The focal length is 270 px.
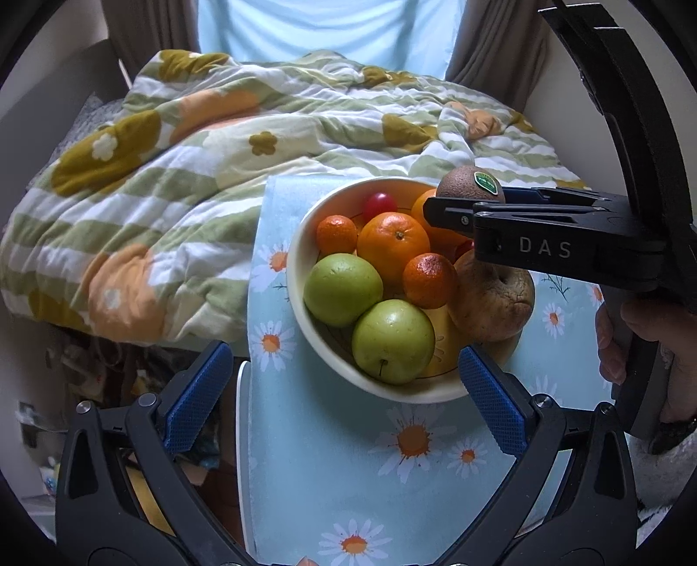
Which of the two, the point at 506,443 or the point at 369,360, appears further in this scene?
the point at 369,360

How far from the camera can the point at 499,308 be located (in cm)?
15.1

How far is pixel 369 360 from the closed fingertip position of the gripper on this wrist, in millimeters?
35

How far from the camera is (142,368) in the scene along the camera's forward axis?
0.537 meters

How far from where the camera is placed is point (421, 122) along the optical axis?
2.345 ft

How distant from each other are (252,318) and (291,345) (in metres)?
0.037

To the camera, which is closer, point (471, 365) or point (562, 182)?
point (471, 365)

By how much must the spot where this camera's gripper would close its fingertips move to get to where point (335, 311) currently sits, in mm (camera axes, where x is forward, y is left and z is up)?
(34, 7, 7)

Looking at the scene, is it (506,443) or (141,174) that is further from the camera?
(141,174)

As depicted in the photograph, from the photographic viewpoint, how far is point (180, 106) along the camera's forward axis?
1.641 ft

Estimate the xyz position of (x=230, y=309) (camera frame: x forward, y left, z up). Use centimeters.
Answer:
(37.4, 17.5, -6.6)

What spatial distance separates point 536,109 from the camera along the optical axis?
3.111 feet

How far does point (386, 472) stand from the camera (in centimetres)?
15.1

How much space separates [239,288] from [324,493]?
0.315 meters

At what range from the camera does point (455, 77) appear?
108.9 cm

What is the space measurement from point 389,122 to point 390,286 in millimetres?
562

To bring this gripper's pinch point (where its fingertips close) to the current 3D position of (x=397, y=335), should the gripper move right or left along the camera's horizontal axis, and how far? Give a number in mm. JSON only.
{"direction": "right", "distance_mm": 29}

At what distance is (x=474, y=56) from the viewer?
919mm

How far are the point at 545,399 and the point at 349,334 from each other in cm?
13.9

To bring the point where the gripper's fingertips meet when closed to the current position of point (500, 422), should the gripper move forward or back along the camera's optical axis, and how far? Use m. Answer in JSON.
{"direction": "back", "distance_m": 0.061}

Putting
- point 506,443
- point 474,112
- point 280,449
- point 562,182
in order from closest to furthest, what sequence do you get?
point 506,443, point 280,449, point 562,182, point 474,112

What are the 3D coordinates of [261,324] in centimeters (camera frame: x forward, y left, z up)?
(19.9, 6.6, -4.6)

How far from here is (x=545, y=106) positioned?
2.887 feet

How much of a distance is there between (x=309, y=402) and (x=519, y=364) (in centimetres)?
18.9

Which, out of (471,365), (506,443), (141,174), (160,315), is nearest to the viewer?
(506,443)

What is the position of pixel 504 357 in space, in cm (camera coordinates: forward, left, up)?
(16.6, -11.7, -6.8)

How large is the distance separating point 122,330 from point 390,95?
1047mm
